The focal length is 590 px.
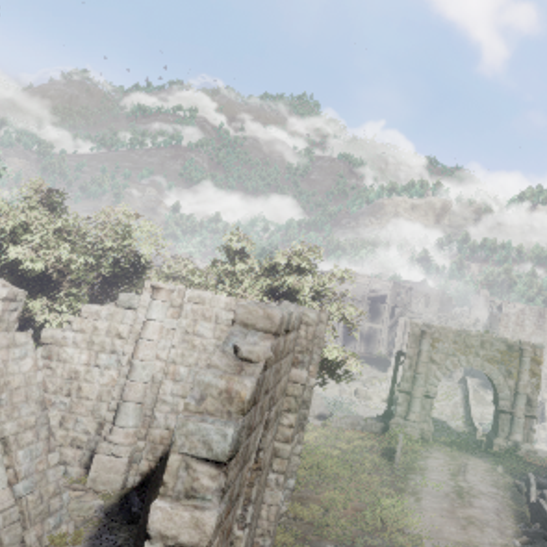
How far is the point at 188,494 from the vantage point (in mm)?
8134

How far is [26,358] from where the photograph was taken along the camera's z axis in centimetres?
1682

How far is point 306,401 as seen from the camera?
19794mm

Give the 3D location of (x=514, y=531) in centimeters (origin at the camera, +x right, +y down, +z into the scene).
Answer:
(799, 832, 1972)

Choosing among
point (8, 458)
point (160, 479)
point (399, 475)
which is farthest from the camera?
point (399, 475)

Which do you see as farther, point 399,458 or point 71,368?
point 399,458

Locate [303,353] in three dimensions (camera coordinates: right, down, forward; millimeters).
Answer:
(873, 1846, 14953)

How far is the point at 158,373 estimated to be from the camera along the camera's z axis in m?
20.6

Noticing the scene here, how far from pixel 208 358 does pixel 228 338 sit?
10.9 m

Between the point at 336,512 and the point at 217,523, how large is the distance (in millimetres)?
12237

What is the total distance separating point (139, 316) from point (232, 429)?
13.2 meters

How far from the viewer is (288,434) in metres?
14.9

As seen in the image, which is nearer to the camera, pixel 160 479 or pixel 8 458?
pixel 160 479

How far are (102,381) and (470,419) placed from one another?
29.7 m

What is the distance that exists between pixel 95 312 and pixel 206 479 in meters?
13.9

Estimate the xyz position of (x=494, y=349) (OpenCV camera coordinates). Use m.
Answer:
(12.53, 4.32, 32.67)

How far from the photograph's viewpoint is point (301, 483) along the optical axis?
22375 millimetres

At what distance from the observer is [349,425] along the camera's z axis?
114ft

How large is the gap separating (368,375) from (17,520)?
5200 centimetres

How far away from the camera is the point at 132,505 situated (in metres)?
18.1

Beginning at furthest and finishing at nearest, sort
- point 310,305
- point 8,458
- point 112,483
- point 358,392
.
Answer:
point 358,392, point 310,305, point 112,483, point 8,458

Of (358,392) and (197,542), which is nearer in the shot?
(197,542)

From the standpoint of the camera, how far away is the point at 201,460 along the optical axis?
8205 mm
